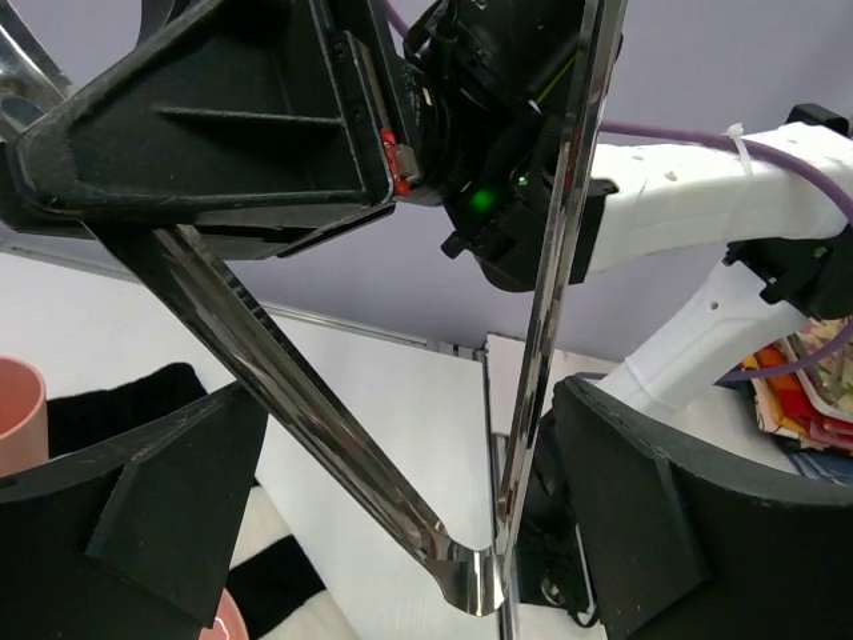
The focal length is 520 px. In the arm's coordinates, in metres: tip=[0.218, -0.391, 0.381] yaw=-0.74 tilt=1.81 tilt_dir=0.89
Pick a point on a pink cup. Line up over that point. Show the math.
Pink cup: at (24, 452)
Spot straight below the gripper: below the image
Offset right in the image ~ -0.234 m
Offset up in the image ~ 0.134 m
Image right, in the arm's axes = (cos(yaw), sin(yaw)) = (cos(-0.74), sin(-0.74)) = (0.738, -0.674)
Image up, in the arm's axes = (-sin(yaw), cos(yaw)) = (0.674, 0.738)
Move = offset right * image right + offset up * image up = -0.234 * (0.738, -0.674) + 0.134 * (0.674, 0.738) = (-0.082, 0.257) m
Goal = tip + move = (0.218, -0.391) + (-0.082, 0.257) = (0.136, -0.134) m
Distance to move = sqrt((-0.082)**2 + 0.257**2) = 0.270 m
Lined up already (within 0.02 m)? 0.270 >= 0.02, so no
